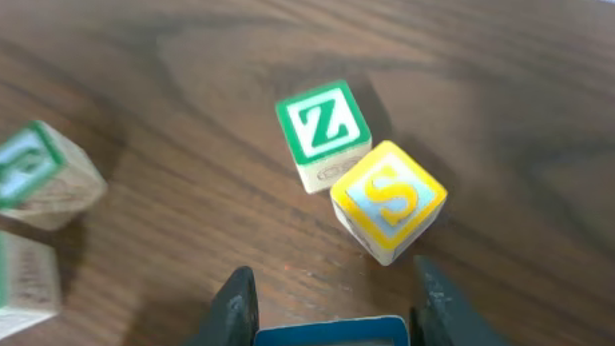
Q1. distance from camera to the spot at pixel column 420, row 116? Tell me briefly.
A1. Looks like 7.6 in.

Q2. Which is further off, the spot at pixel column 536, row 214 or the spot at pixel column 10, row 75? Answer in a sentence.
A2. The spot at pixel column 10, row 75 is farther.

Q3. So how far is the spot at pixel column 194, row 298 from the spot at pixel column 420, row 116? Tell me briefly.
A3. Best guess: 4.8 in.

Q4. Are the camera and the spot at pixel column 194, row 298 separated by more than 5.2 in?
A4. yep

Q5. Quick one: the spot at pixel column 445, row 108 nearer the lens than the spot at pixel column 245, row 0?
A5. yep

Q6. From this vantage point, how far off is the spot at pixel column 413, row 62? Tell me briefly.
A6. Close to 8.0 in.

